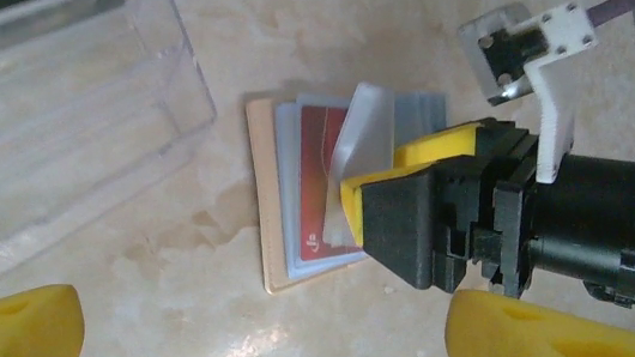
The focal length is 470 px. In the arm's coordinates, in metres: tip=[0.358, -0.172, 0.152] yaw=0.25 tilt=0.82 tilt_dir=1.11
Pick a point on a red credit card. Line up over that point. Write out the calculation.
Red credit card: at (319, 195)
Spot straight below the gripper: (86, 251)
Error right in the image: about 0.122 m
Error up in the image: about 0.026 m
Image right, in the arm's axes = (cos(yaw), sin(yaw)) = (cos(0.25), sin(0.25)) = (0.969, 0.247)
Image up, in the arm's axes = (-sin(yaw), cos(yaw)) = (-0.247, 0.969)
Move = error right * image right + error up * image up = 0.122 * (0.969, 0.247) + 0.026 * (-0.247, 0.969) = (0.112, 0.055) m
New position = tip + move = (0.358, -0.172) + (0.112, 0.055) = (0.470, -0.117) m
Length of the move = sqrt(0.112^2 + 0.055^2) = 0.125 m
Lined up already (within 0.02 m)? 0.125 >= 0.02, so no
